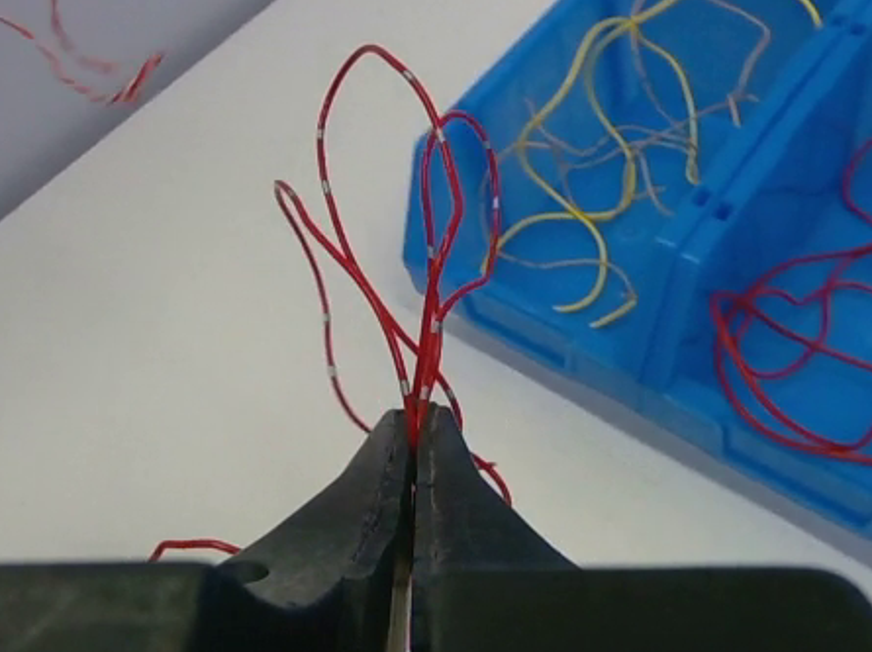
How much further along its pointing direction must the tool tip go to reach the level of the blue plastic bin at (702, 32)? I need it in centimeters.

Still 34.6 centimeters.

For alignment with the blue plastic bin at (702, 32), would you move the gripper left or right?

My answer: right.

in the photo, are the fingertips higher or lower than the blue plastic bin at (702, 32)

The fingertips are lower in the photo.

